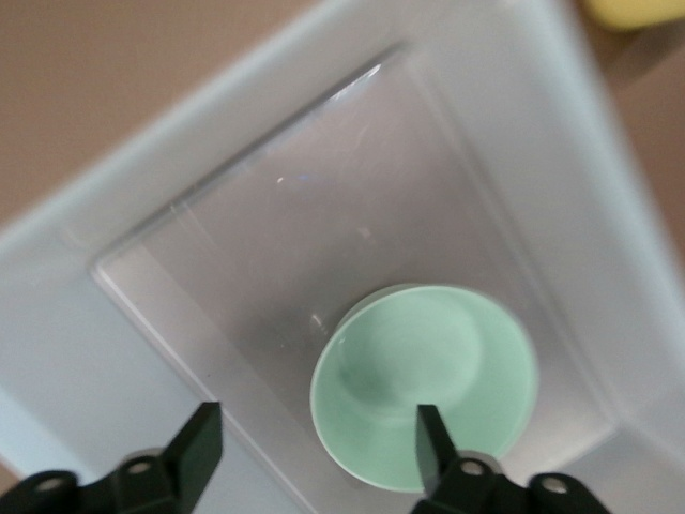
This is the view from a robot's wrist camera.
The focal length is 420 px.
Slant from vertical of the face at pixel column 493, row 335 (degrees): 26°
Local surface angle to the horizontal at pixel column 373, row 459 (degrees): 79°
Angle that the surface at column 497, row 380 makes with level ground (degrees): 69°
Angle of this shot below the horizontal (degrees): 76°
